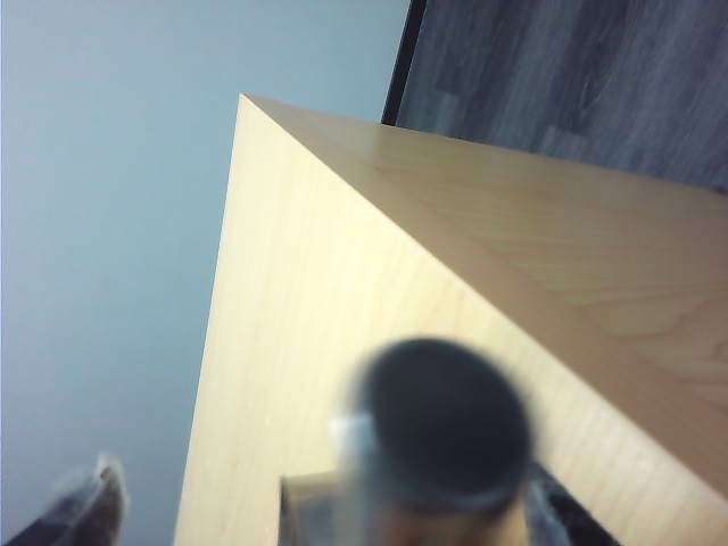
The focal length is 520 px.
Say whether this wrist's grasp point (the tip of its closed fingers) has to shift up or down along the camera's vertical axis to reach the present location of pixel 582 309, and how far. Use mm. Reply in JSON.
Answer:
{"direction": "up", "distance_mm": 24}

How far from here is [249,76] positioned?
4.765 ft

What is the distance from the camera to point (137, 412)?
1.65m

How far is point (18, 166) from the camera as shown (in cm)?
127.2

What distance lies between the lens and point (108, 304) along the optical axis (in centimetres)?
148.7

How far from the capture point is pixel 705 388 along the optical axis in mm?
140

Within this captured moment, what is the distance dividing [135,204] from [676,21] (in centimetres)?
131.1

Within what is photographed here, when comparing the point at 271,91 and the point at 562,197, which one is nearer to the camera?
the point at 562,197

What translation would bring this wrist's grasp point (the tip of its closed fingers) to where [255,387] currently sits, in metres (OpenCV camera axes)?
(-0.078, 0.050, 0.295)

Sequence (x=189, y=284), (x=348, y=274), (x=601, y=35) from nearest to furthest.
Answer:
(x=348, y=274) < (x=601, y=35) < (x=189, y=284)

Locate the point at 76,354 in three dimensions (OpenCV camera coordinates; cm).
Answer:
(-84.7, 23.9, 150.0)

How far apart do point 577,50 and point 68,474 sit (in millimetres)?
1862

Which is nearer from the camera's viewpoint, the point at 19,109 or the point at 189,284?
the point at 19,109

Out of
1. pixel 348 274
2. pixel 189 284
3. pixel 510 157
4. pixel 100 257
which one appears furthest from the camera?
pixel 189 284

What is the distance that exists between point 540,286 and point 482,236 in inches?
1.96

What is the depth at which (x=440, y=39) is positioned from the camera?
5.119ft

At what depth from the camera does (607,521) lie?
0.388ft

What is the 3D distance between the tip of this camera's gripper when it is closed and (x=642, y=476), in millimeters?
69

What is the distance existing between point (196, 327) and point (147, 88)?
710mm

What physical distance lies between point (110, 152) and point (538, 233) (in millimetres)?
1363

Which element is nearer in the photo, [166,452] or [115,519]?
[115,519]

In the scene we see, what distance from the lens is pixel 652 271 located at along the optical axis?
0.25 meters

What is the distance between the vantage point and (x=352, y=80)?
159.5cm

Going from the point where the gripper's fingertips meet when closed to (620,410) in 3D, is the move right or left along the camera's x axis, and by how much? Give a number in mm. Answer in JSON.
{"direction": "right", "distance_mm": 66}

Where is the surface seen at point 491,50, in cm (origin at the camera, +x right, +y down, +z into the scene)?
(31.4, -57.2, 134.6)

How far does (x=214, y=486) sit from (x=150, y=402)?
130.3 centimetres

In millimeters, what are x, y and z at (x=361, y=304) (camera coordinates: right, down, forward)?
(-4, 15, 236)
